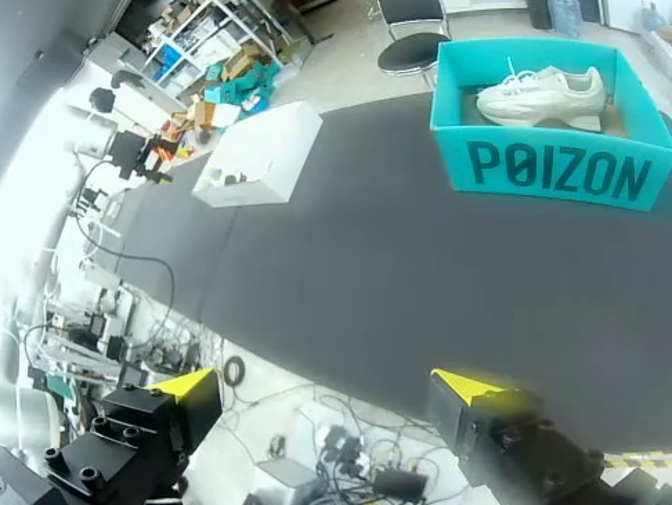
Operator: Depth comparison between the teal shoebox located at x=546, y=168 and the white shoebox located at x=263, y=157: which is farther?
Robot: The white shoebox is further away.
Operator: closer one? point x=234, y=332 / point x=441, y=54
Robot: Point x=441, y=54, by the look of it.
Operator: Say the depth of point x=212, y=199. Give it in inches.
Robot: Approximately 34.3 in.
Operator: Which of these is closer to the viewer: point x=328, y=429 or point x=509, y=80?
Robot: Pretty sure it's point x=509, y=80.
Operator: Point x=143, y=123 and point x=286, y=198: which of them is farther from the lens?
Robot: Point x=143, y=123, it's more distant.
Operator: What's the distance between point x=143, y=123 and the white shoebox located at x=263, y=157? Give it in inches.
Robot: Straight line: 186.6 in.
